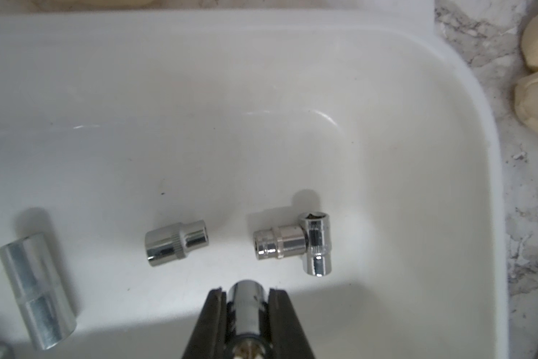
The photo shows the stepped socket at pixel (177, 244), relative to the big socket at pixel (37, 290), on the right.
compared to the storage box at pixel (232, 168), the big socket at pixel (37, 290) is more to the left in this shot.
